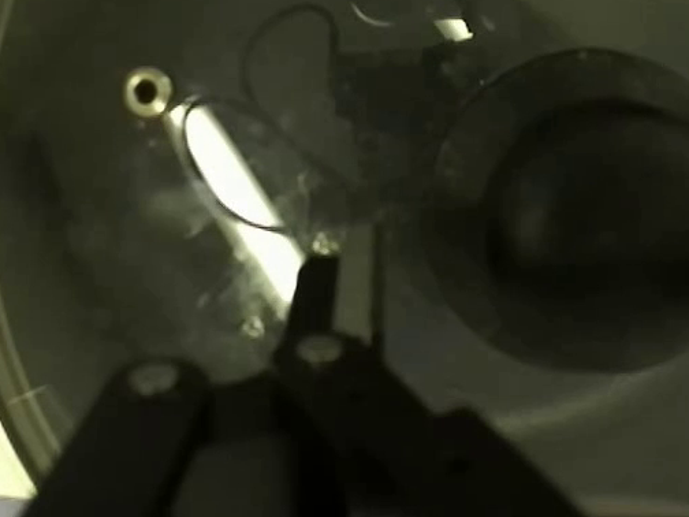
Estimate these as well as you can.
what depth is the spot at 513,19 at
Depth: 0.281 metres.
I need the actual distance from the spot at 413,479 to the spot at 216,438, not the on-screen one.
Roughly 0.029 metres.
If I'm looking through this camera, how far away is the spot at 151,487?
The depth is 0.100 metres.
I want to know how far the spot at 413,479 is from the camera.
About 0.095 metres.
